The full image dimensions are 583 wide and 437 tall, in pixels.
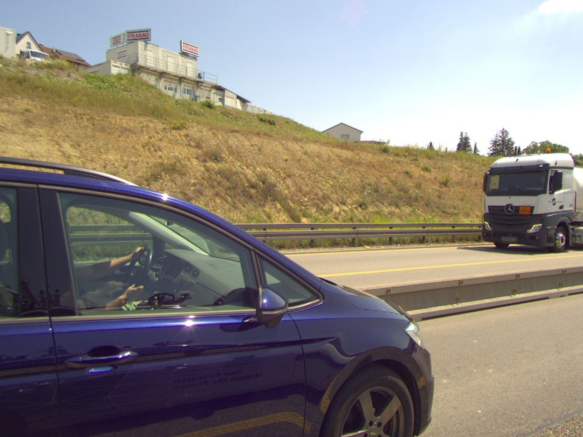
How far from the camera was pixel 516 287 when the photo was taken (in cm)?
743

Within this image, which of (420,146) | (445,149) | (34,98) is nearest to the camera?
(34,98)

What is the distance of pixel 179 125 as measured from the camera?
77.5 feet

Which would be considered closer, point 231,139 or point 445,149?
point 231,139

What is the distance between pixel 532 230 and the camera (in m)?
17.0

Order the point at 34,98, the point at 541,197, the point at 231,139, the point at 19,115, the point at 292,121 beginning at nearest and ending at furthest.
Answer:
the point at 541,197
the point at 19,115
the point at 34,98
the point at 231,139
the point at 292,121

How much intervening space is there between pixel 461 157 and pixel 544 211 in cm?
2167

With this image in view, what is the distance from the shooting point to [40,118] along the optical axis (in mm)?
18914

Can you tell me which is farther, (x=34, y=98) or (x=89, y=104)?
(x=89, y=104)

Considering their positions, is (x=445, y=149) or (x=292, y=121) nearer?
(x=445, y=149)

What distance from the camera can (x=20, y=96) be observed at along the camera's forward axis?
19875 millimetres

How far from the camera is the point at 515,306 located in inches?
268

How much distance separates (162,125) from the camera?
22741 mm

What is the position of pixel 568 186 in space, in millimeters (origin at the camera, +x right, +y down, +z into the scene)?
(10750, -1216, 17597)

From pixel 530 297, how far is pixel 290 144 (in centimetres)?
2070

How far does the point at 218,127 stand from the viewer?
25385 mm

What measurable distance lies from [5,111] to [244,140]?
12.3 meters

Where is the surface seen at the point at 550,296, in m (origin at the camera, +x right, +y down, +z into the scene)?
(4.49, 1.29, 7.88)

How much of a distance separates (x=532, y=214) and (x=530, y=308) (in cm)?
1171

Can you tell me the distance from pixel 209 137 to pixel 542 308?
786 inches

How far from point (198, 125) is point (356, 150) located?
38.7 feet

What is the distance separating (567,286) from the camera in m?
8.31

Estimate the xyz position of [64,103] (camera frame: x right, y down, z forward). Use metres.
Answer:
(-11.64, -5.66, 20.84)
